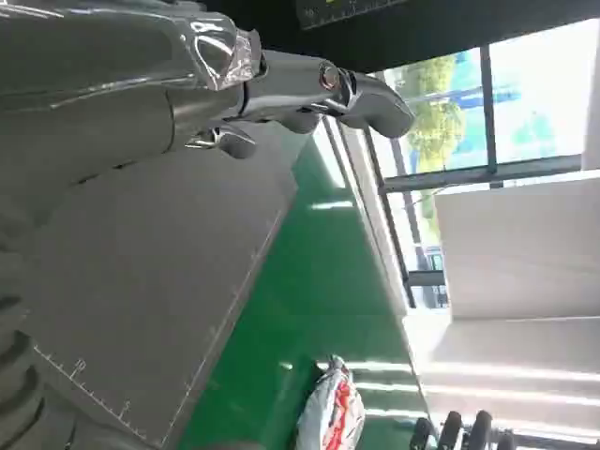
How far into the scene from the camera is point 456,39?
31.7 centimetres

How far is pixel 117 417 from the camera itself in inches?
9.47

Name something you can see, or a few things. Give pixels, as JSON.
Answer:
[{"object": "parcel", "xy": [332, 413]}, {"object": "mat", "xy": [150, 281]}]

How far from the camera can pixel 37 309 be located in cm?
21.2

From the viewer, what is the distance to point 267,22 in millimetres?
359

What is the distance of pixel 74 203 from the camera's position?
0.799 feet

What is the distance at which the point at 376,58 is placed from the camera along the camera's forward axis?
0.352 metres

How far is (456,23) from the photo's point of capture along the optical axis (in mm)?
307

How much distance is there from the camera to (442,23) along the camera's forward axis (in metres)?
0.312
